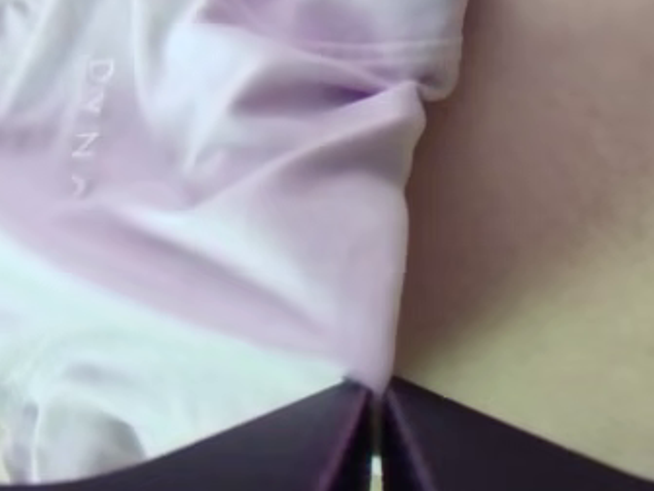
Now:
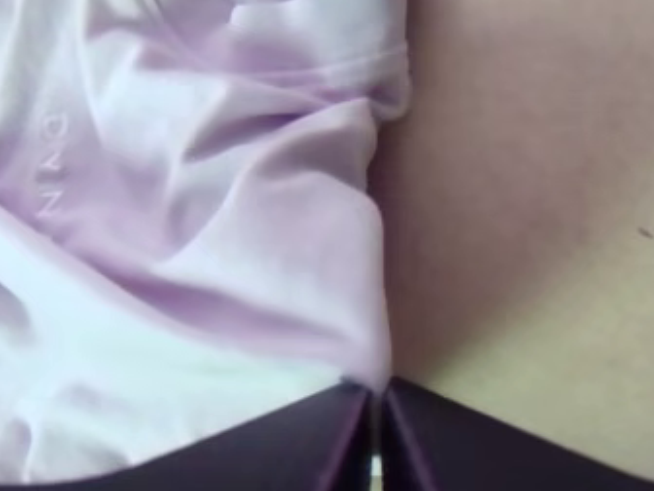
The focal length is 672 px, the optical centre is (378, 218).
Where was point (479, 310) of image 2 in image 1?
[532, 291]
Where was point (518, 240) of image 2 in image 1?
[576, 228]
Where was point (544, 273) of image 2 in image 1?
[596, 262]
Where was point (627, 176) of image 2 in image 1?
out of view
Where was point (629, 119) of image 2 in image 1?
out of view
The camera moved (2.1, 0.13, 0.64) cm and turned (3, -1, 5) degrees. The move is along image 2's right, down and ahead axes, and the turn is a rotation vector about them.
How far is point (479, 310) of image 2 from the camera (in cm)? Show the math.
Same point in image 1: (532, 291)
Lens distortion: small
Without the rotation = (532, 291) rotated by (-3, 1, -5) degrees = (553, 313)
Shift in x = 553 - 479 = 74 px
Pixels from centre = 553 - 378 = 175 px
Depth = (focal length * move right - pixels from centre * move ahead) / shift = (672 * 2.1 - 175 * 0.64) / 74 = (1411.2 - 112) / 74 = 1299.2 / 74 = 17.6 cm
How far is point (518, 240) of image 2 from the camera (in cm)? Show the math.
Same point in image 1: (576, 228)
Lens distortion: small
Without the rotation = (576, 228) rotated by (-3, 1, -5) degrees = (591, 245)
Shift in x = 591 - 518 = 73 px
Pixels from centre = 591 - 378 = 213 px
Depth = (focal length * move right - pixels from centre * move ahead) / shift = (672 * 2.1 - 213 * 0.64) / 73 = (1411.2 - 136.32) / 73 = 1274.88 / 73 = 17.5 cm
